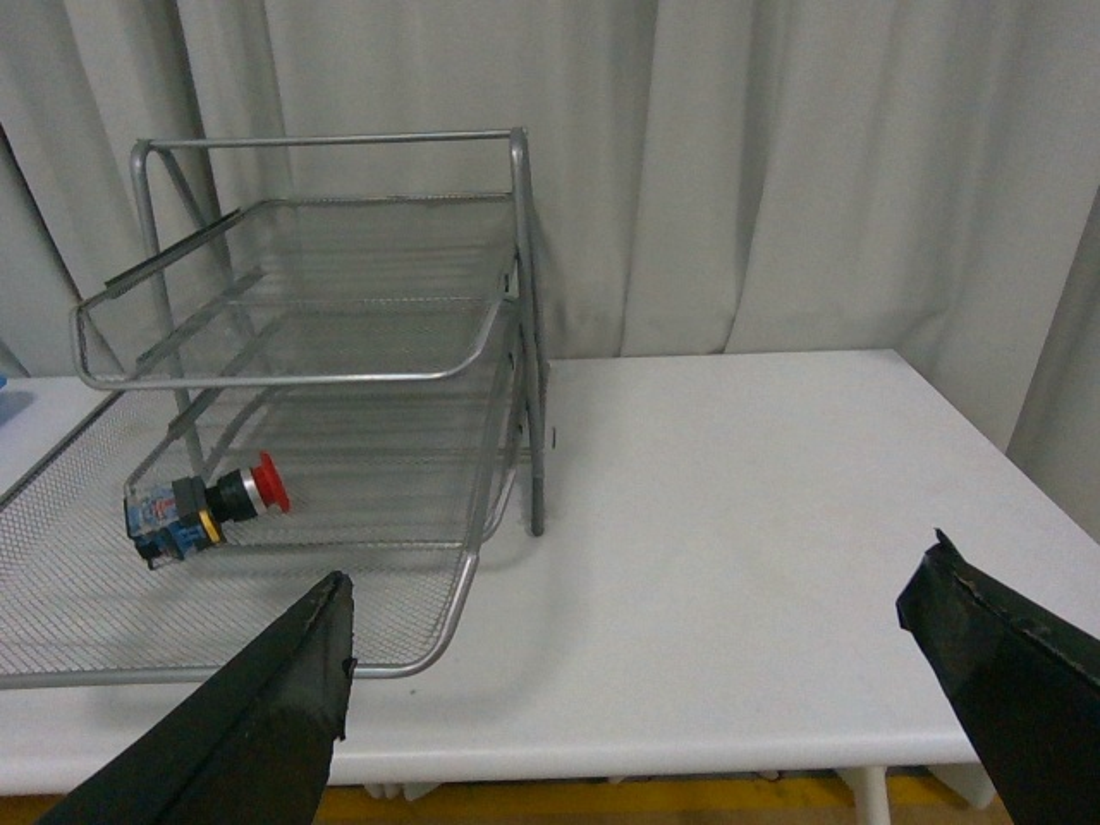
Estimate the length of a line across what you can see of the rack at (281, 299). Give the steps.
Actual size ≈ 28.6 cm
Edges: (97, 411), (544, 400)
Size in pixels = sqrt((544 - 97)^2 + (411 - 400)^2) = 447 px
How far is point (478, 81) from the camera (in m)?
0.580
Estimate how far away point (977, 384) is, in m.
0.697
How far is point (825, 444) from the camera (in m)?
0.602
